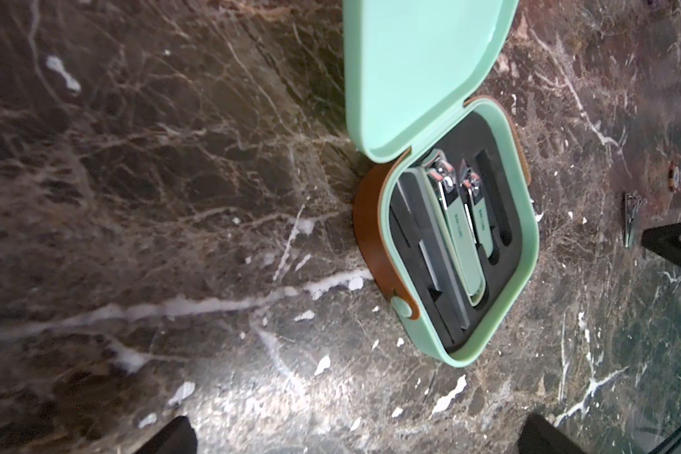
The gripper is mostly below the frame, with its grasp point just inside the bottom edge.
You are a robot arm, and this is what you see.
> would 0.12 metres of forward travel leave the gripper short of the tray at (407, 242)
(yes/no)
No.
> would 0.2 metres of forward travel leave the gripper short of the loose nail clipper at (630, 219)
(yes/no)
Yes.
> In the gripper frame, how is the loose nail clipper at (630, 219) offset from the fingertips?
Right by 0.30 metres; down by 0.05 metres; forward by 0.27 metres.
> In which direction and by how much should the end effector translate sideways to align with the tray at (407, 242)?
Right by 0.02 metres.
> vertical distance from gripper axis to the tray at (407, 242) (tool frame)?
Up by 0.02 metres.
